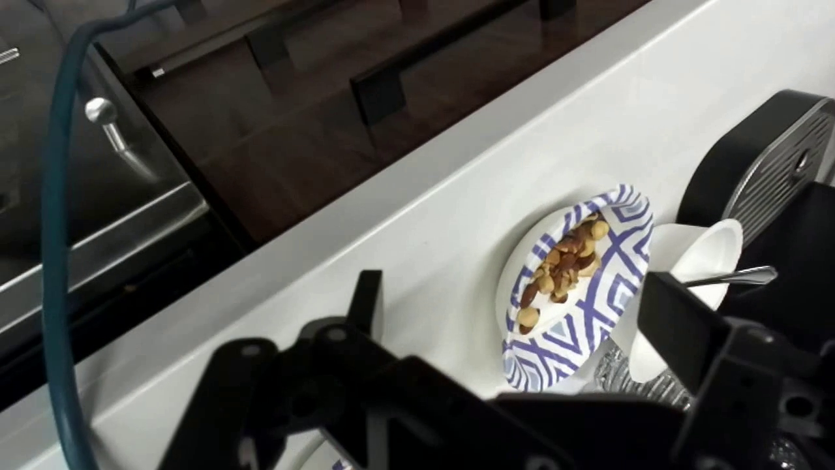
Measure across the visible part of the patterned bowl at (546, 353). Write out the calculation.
True size ≈ 14.0 cm
Edge pixels: (507, 380), (627, 185)
Size in pixels = √((627 − 507)² + (380 − 185)²) = 229 px
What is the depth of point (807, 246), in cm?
46.1
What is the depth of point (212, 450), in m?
0.08
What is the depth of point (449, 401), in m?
0.09
